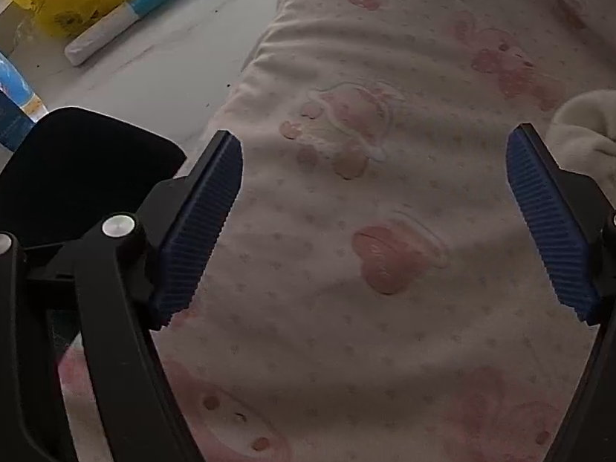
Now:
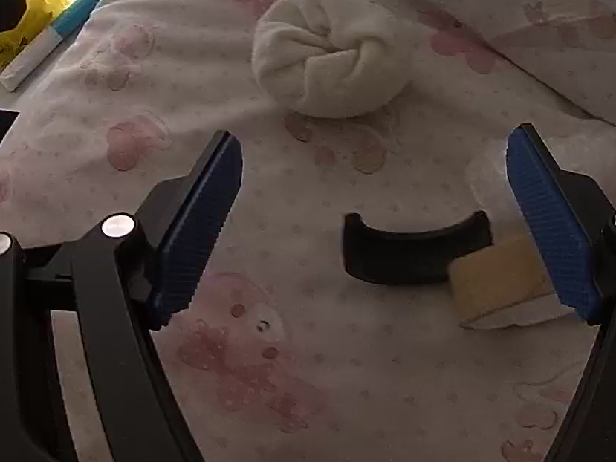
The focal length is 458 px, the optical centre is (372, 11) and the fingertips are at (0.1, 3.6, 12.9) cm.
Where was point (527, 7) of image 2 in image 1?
out of view
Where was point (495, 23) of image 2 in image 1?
out of view
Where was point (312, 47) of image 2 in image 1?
[613, 158]
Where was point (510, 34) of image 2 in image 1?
out of view
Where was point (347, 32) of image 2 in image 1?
out of view
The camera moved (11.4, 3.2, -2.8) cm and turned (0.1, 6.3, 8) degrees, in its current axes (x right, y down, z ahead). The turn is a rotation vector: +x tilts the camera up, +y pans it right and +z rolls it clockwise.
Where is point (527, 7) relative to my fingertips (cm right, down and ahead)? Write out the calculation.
Match in image 1: out of view, so can't triangulate
Estimated depth ≈ 21.5 cm
Right of the camera ≈ 7.5 cm
Down from the camera ≈ -0.2 cm
From the fingertips = (right, down, depth) − fingertips = (7.5, -0.2, 21.5) − (0.1, 3.6, 12.9) = (7.4, -3.8, 8.6) cm
Between the fingers? no
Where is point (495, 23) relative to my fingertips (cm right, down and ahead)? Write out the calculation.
Match in image 1: out of view, so can't triangulate
Estimated depth ≈ 23.0 cm
Right of the camera = (x − centre x) × depth ÷ focal length = (495 − 372) × 23.0 ÷ 458 = 6.2 cm
Down from the camera = (y − centre y) × depth ÷ focal length = (23 − 11) × 23.0 ÷ 458 = 0.6 cm
From the fingertips = (right, down, depth) − fingertips = (6.2, 0.6, 23.0) − (0.1, 3.6, 12.9) = (6.1, -3.0, 10.1) cm
Between the fingers? no
